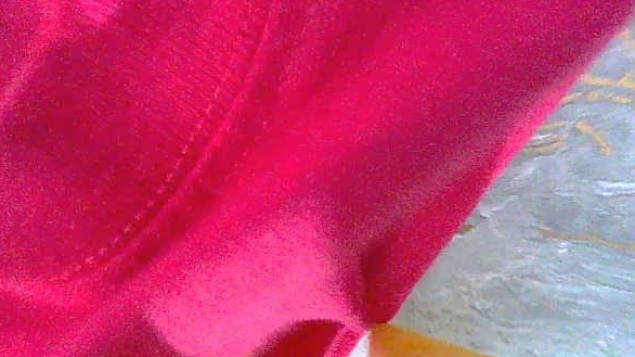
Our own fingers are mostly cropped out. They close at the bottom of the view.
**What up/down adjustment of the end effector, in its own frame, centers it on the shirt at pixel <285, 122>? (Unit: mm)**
Move the gripper 47mm up.

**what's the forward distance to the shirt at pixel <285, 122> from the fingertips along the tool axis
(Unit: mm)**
That'd be 13mm.

